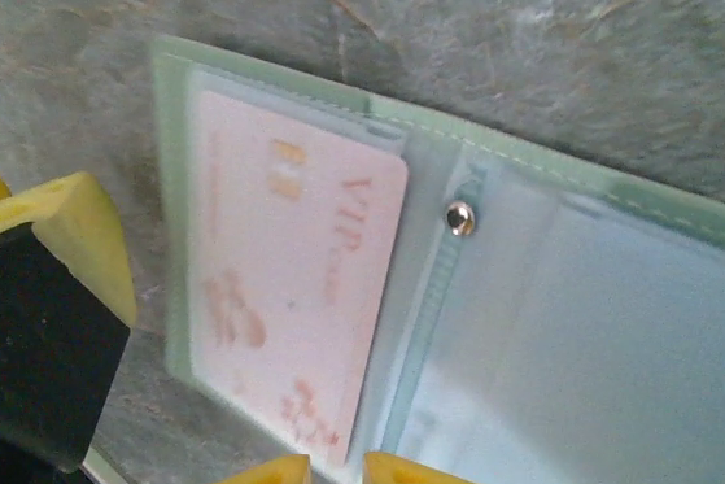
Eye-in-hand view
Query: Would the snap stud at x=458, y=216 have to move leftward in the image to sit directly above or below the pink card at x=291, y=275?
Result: yes
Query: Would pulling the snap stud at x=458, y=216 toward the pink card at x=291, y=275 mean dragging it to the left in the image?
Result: yes
